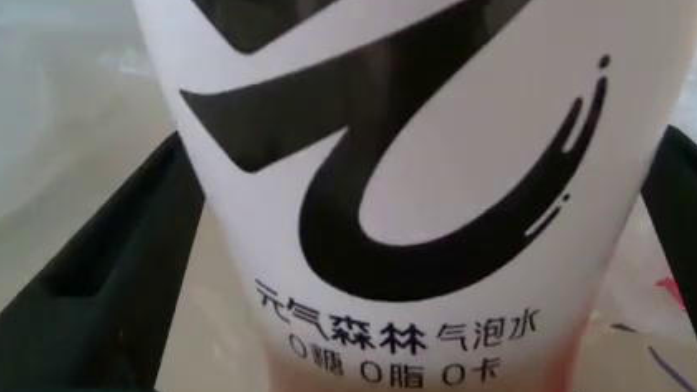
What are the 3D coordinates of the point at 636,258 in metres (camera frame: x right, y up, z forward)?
(0.076, -0.017, 0.138)

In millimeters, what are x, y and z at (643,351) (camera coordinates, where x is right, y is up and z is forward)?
(84, -44, 150)

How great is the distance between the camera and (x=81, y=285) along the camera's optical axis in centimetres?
8.1

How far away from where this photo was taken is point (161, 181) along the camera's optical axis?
0.323 ft

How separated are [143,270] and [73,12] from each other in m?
0.05

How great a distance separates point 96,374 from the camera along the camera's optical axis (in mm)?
72

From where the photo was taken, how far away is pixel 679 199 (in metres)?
0.09

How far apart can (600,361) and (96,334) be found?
0.14m

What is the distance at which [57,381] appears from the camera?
65 mm

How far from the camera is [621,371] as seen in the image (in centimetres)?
15.2

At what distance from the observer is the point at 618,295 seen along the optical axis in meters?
0.14

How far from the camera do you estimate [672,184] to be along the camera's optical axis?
97 mm

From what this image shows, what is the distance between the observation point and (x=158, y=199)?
0.10 m

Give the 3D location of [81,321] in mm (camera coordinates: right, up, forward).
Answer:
(-34, -16, 73)
